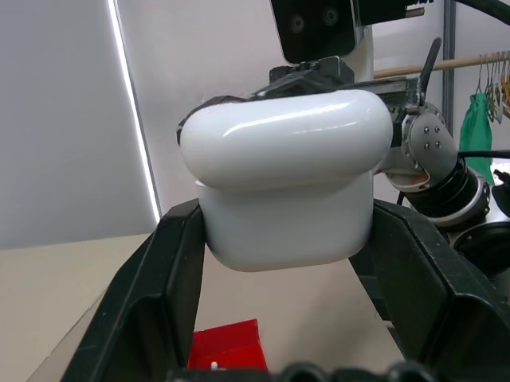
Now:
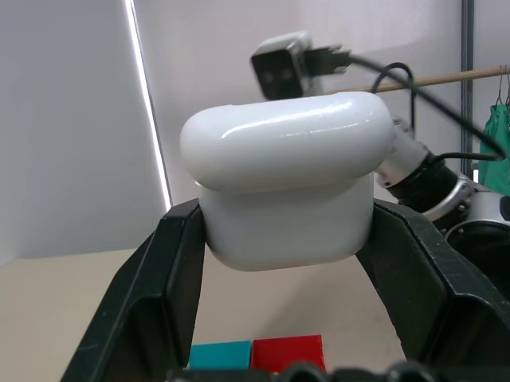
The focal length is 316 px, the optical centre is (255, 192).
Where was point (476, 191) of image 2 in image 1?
moved
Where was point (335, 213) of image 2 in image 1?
moved
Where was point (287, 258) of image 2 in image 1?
moved
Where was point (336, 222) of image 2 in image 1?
moved
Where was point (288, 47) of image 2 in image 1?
moved
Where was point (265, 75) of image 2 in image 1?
moved
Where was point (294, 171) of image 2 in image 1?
moved
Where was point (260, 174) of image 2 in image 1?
moved
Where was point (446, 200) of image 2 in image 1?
moved
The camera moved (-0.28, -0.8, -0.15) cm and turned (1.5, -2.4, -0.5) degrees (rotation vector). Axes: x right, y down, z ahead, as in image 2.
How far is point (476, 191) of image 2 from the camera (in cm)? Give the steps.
Match in image 1: it moved, so can't triangulate
Depth by eye ~ 30.6 cm
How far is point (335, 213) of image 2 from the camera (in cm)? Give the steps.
Match in image 1: it moved, so can't triangulate
Depth by eye ~ 8.7 cm
